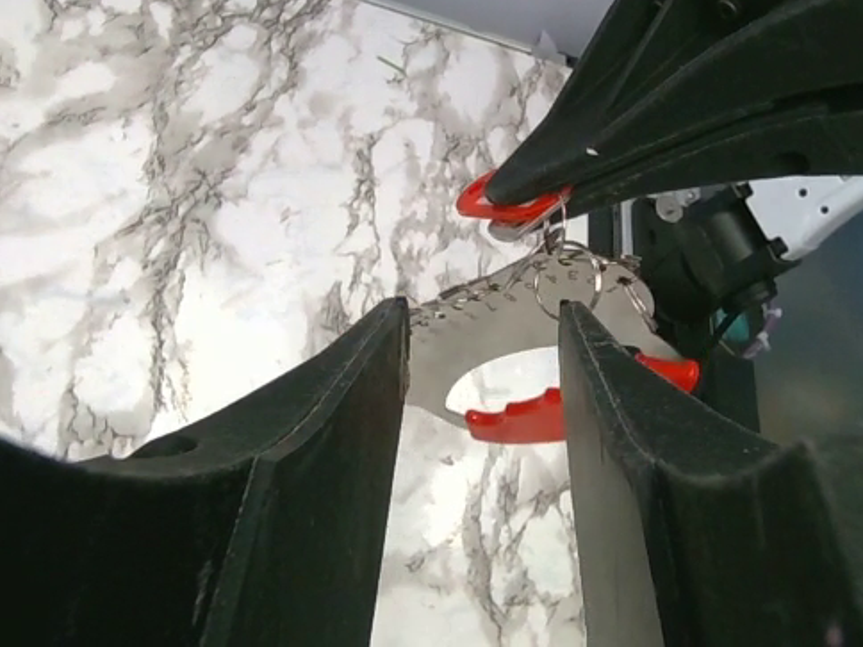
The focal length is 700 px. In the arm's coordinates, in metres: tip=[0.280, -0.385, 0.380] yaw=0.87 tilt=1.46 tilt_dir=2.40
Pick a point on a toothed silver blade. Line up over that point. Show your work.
Toothed silver blade: at (473, 305)
Spot straight below the gripper: (308, 553)
Gap right in the image: about 0.009 m
Gap up in the image: about 0.022 m
Image right, in the arm's axes = (cos(yaw), sin(yaw)) = (cos(0.87), sin(0.87)) = (0.645, 0.764)
Image up, in the arm's axes = (-sin(yaw), cos(yaw)) = (-0.764, 0.645)
Move = gap right * image right + gap up * image up = 0.009 * (0.645, 0.764) + 0.022 * (-0.764, 0.645) = (-0.011, 0.021) m
New position = tip + move = (0.280, -0.385) + (-0.011, 0.021) = (0.269, -0.364) m
Distance to move = sqrt((-0.011)^2 + 0.021^2) = 0.024 m
Lined up already (within 0.02 m)? 0.024 >= 0.02, so no
